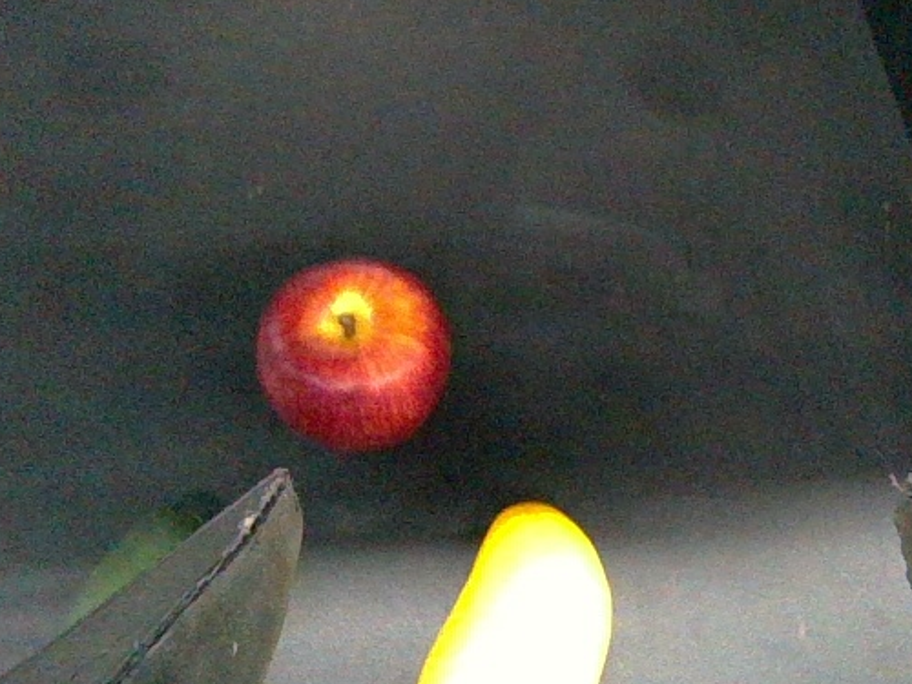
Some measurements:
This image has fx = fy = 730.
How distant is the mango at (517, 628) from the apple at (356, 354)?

11.6 centimeters

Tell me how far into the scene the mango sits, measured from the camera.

25.5 centimeters

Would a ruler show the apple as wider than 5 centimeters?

Yes

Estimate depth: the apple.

27.7 centimeters

